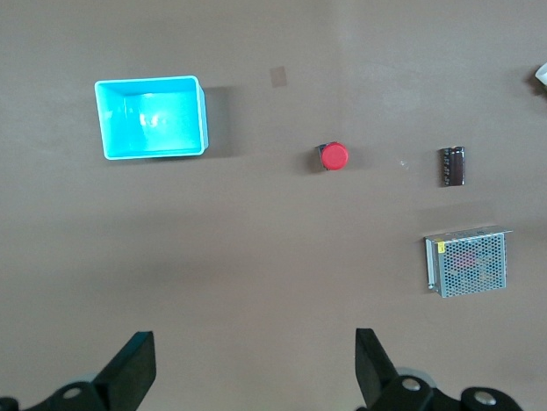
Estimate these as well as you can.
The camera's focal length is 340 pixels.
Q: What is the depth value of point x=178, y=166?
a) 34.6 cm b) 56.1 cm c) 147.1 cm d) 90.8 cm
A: b)
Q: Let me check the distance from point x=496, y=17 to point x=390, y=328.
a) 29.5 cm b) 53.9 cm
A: b)
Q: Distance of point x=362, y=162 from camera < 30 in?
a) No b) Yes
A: b)
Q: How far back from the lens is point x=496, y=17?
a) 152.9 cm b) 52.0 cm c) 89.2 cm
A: b)
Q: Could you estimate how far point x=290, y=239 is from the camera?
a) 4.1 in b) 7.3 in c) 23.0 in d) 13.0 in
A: c)
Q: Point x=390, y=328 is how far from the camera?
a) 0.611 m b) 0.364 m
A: a)
